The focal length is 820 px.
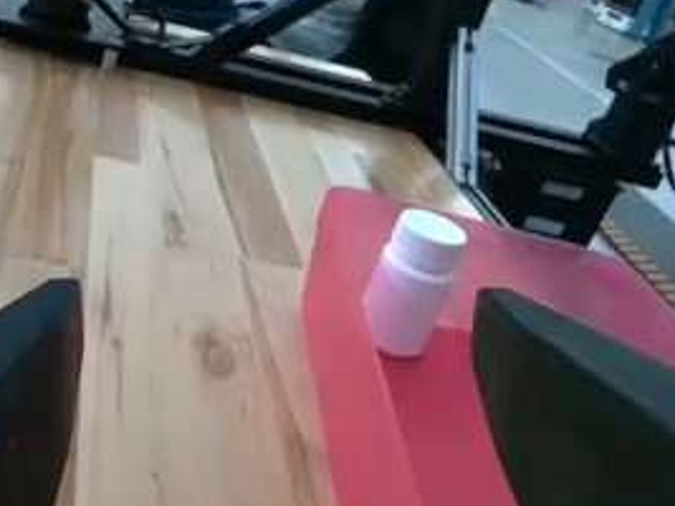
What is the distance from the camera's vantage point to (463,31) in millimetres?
788

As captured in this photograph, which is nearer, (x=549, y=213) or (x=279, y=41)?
(x=279, y=41)

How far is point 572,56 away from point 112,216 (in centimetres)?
414.0

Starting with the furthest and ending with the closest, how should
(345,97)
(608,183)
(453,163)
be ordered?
(608,183), (345,97), (453,163)

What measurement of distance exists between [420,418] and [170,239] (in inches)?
6.96

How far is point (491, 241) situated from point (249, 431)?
193 millimetres

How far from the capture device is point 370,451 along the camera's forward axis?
314 mm

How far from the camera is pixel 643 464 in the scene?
79 millimetres

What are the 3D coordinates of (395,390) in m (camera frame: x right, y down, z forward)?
(0.027, 0.069, 0.431)

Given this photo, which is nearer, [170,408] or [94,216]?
[170,408]

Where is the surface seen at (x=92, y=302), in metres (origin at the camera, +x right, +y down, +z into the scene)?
(-0.123, 0.025, 0.400)

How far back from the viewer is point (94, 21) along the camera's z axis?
709 mm

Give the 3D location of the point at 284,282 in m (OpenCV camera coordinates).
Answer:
(-0.033, 0.016, 0.484)

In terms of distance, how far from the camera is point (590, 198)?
0.911m

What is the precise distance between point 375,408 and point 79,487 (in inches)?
4.47

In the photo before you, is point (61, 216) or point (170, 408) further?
point (61, 216)

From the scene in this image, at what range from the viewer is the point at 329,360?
15.30 inches

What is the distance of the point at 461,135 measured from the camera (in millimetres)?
764

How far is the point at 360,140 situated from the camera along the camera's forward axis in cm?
75.2

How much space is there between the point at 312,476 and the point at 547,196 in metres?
0.608

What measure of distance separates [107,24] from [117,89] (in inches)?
3.82

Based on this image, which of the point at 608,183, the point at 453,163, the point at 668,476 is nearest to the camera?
the point at 668,476

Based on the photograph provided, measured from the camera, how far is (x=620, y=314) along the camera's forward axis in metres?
0.484
